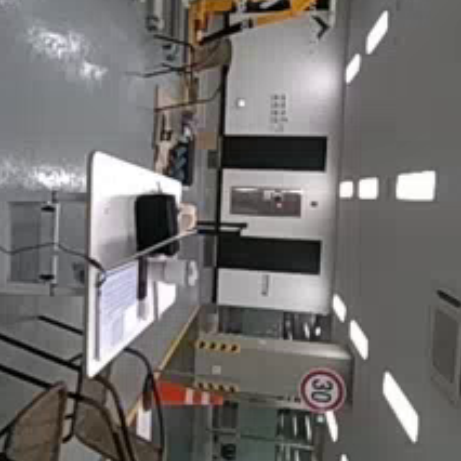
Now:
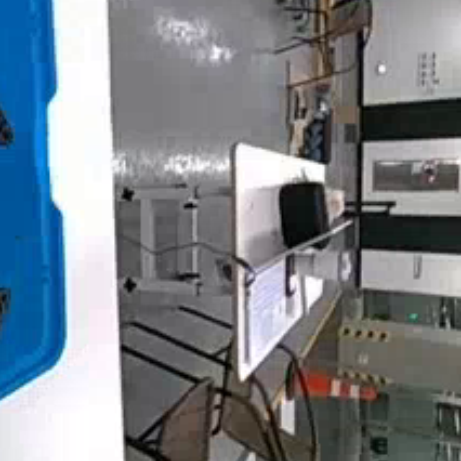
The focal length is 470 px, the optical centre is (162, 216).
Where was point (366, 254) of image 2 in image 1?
[223, 272]
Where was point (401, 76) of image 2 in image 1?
[257, 112]
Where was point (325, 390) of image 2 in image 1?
[180, 399]
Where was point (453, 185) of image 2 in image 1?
[296, 212]
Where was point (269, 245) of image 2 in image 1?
[123, 250]
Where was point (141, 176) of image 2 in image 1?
[2, 181]
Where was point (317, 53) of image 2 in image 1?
[183, 81]
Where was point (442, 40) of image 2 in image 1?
[290, 84]
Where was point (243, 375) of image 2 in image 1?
[91, 371]
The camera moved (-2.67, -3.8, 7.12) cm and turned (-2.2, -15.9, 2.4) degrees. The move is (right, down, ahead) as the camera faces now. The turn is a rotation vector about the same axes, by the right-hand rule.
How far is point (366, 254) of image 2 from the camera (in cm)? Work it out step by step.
In image 1: (223, 272)
Lens distortion: small
Corrected for the turn = (223, 272) rotated by (2.2, 15.9, -2.4) degrees = (366, 252)
Parallax in y = 252 - 254 = -2 px, too small to triangulate
Estimated depth ≈ 964.5 cm
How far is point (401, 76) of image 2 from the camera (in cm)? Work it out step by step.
In image 1: (257, 112)
Lens distortion: small
Corrected for the turn = (257, 112) rotated by (2.2, 15.9, -2.4) degrees = (401, 74)
Parallax in y = 74 - 76 = -2 px, too small to triangulate
Estimated depth ≈ 905.8 cm
